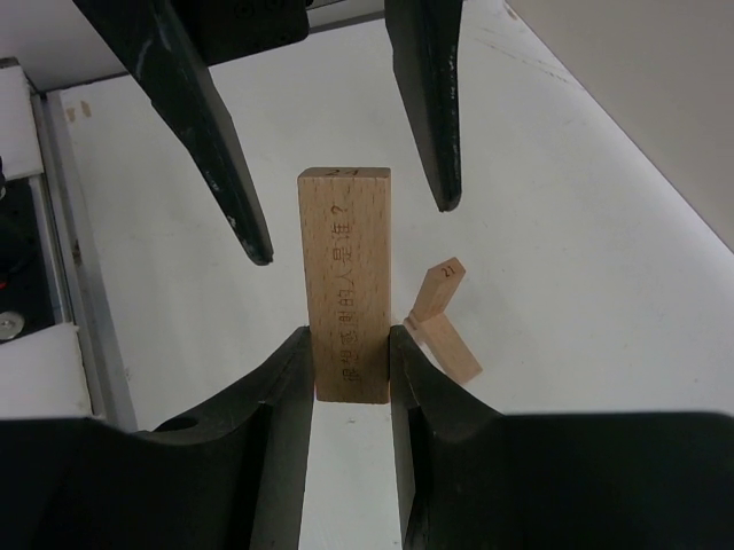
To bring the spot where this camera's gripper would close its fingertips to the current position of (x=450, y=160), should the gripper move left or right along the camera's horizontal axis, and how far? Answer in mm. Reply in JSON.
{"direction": "right", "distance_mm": 29}

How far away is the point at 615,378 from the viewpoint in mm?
468

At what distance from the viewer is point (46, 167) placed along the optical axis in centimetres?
53.6

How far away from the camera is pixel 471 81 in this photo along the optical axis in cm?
65.7

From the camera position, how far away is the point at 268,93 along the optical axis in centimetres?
61.5

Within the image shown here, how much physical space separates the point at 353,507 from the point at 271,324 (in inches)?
7.48

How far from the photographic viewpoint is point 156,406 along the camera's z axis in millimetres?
423

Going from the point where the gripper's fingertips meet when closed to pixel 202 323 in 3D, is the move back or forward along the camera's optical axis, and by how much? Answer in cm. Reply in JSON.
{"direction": "forward", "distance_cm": 31.3}

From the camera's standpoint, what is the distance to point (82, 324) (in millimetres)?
453

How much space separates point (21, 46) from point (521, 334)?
734 millimetres

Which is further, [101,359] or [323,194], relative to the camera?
[101,359]

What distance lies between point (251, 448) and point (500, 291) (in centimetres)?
46.8

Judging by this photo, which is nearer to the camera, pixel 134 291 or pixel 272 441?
pixel 272 441

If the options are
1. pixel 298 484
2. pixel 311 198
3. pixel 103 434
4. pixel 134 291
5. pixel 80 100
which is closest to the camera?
pixel 103 434

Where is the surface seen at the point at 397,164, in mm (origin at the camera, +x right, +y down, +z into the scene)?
(36, -145, 576)

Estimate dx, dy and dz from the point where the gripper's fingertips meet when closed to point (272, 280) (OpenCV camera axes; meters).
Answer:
(-0.099, -0.017, 0.341)

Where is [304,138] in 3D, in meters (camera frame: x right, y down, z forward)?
(-0.083, -0.181, 0.584)

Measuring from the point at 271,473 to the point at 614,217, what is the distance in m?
0.596

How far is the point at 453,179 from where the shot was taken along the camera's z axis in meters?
0.133

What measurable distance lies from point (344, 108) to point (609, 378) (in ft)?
1.516

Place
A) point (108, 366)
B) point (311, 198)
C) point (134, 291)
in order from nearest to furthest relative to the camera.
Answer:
1. point (311, 198)
2. point (108, 366)
3. point (134, 291)

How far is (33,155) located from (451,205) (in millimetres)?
593

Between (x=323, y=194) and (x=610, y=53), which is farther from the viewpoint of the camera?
(x=610, y=53)

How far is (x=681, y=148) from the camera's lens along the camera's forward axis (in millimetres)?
563

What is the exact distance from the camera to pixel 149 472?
0.042 m

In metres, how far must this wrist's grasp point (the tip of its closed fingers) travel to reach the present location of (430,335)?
0.241

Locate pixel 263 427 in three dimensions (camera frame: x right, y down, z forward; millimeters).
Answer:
(-17, 24, 73)
